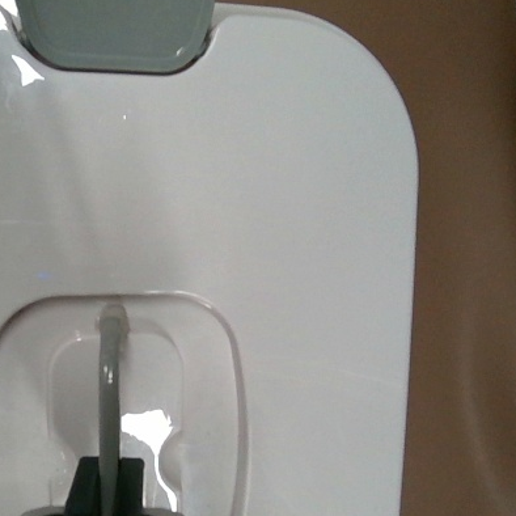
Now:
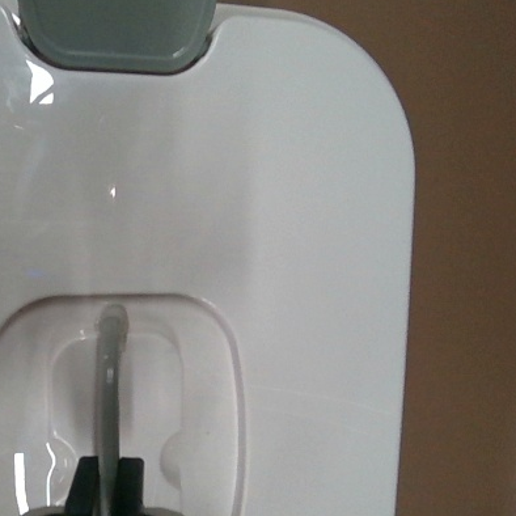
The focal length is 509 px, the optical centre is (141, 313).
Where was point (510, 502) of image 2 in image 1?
[485, 480]
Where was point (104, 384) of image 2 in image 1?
moved
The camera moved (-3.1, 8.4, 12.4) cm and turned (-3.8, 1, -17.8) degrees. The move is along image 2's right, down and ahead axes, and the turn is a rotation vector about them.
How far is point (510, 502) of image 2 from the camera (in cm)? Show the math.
Match in image 1: (485, 480)
Lens distortion: small
With the camera's turn undone = (485, 480) rotated by (3.8, -1, 17.8) degrees = (404, 534)
Disparity in x = 404 - 510 = -106 px
Pixels from centre = 404 - 141 = 263 px
Depth = (focal length * move right - pixels from centre * move ahead) / disparity = (509 * (-3.1) - 263 * 12.4) / (-106) = (-1577.9 - 3261.2) / (-106) = -4839.1 / (-106) = 45.7 cm
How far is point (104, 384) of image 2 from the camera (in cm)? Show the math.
Match in image 1: it moved, so can't triangulate
Estimated depth ≈ 16.8 cm
